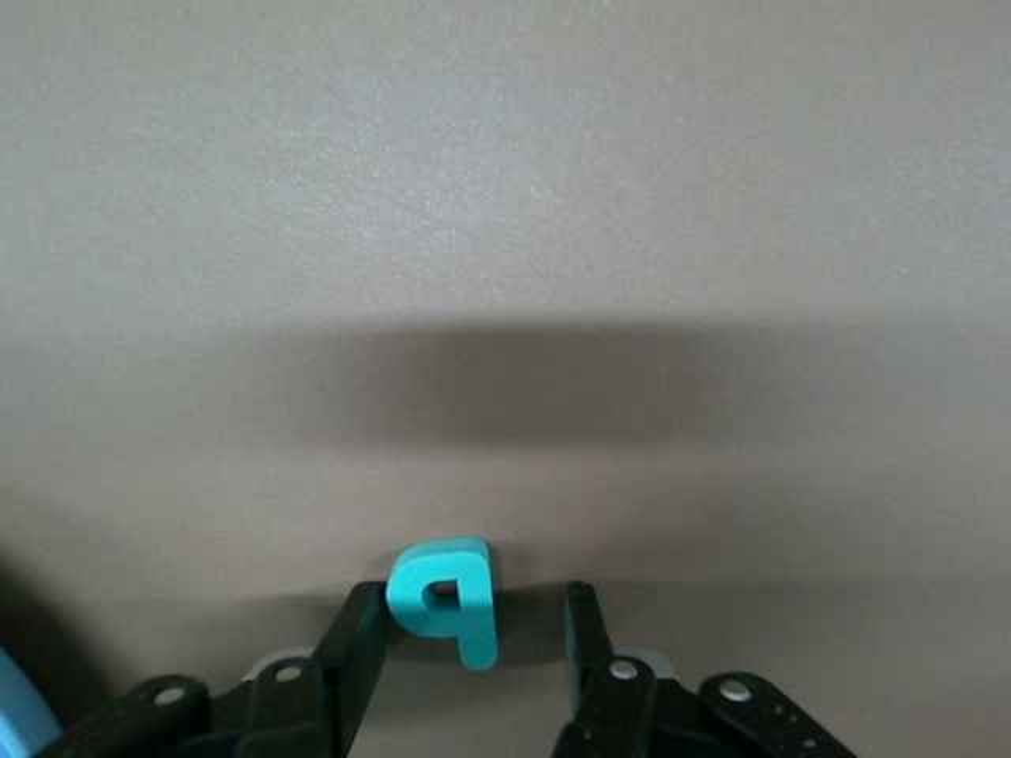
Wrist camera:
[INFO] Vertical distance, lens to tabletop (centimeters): 14.2
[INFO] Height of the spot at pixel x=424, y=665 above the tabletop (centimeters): 0.0
